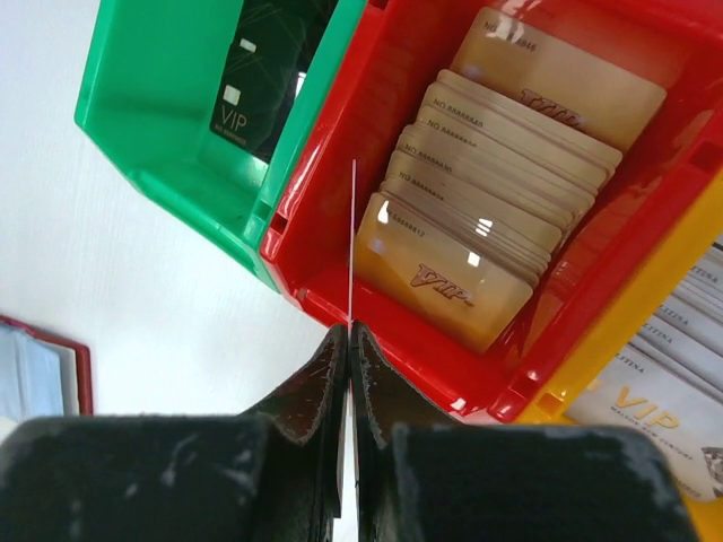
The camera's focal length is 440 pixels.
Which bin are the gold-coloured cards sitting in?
The gold-coloured cards are in the red bin.

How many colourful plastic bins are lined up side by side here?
Three bins

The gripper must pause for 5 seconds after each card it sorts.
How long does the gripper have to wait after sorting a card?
5 seconds

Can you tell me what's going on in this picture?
A dark gripper points toward a row of green, red and yellow plastic bins holding VIP cards on a pale surface.

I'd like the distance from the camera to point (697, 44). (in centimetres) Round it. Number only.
13

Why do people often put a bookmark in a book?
A bookmark helps them find the page where they stopped reading.

